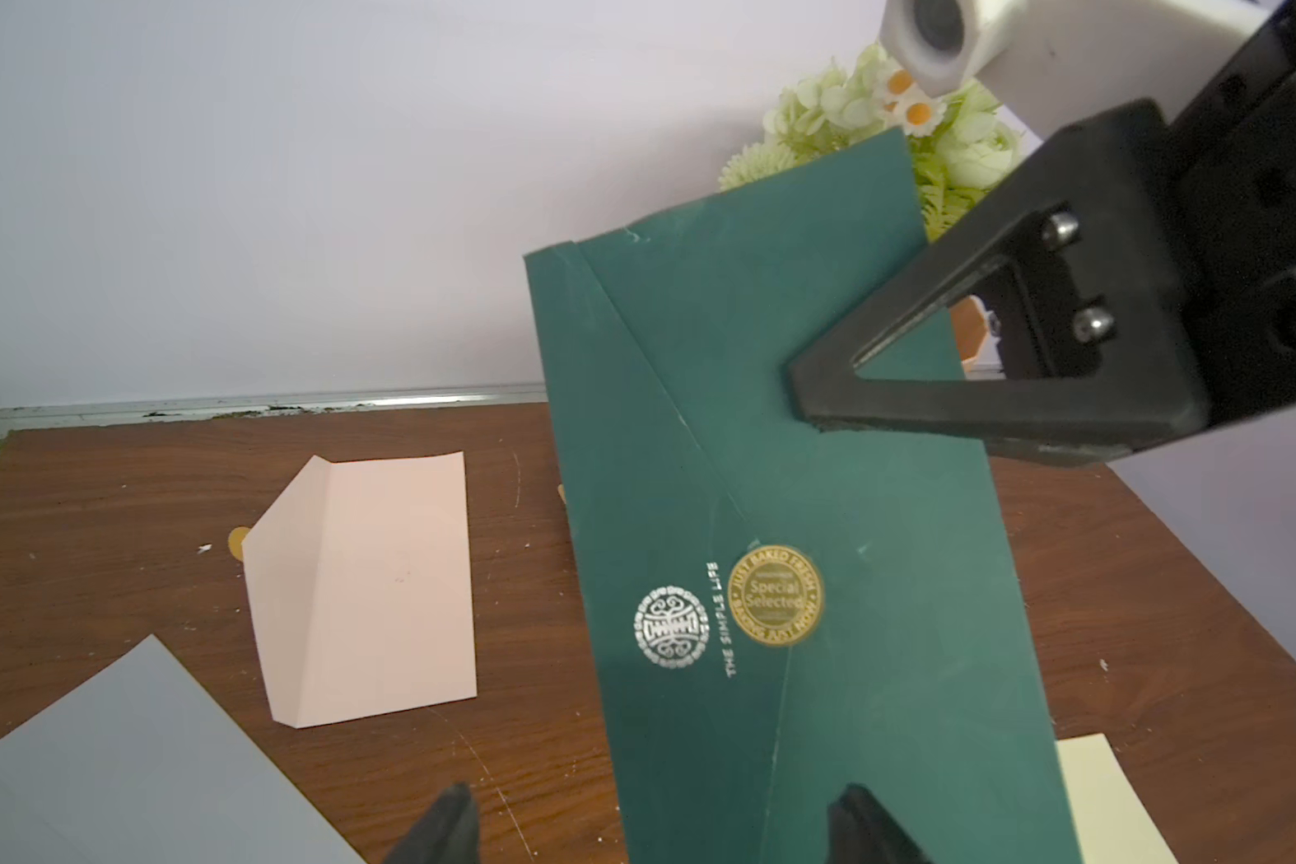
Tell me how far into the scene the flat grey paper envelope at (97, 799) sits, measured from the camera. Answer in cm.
31.2 cm.

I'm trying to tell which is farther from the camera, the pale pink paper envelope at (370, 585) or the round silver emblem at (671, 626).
The pale pink paper envelope is further.

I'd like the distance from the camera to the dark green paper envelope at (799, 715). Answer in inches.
Maybe 5.8 in.

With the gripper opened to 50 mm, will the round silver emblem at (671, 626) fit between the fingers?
yep

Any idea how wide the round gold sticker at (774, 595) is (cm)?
Around 2.6 cm across.

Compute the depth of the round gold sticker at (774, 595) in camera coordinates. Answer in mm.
That's 150 mm.

